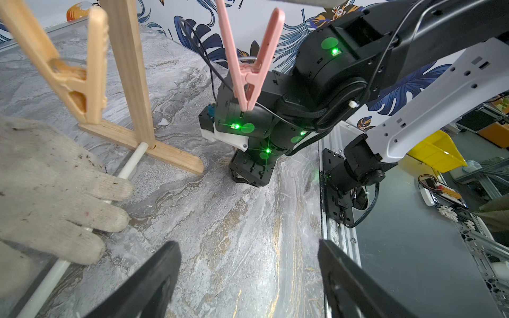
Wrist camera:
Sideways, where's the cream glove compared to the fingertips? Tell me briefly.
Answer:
Roughly 0.201 meters to the left.
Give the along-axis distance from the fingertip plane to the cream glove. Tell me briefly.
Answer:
0.087 meters from the fingertips.
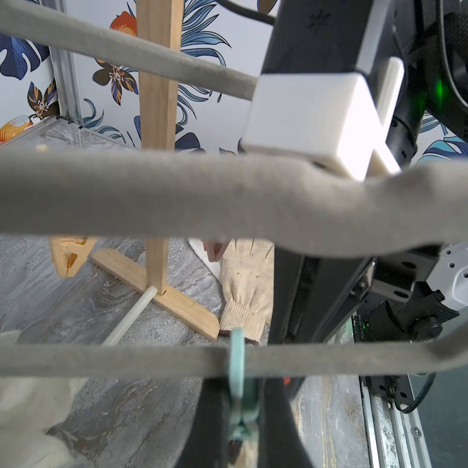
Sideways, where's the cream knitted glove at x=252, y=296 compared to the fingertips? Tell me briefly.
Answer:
Roughly 0.011 meters to the right.
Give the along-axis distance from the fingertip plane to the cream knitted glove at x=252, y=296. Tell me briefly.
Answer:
0.277 meters from the fingertips.
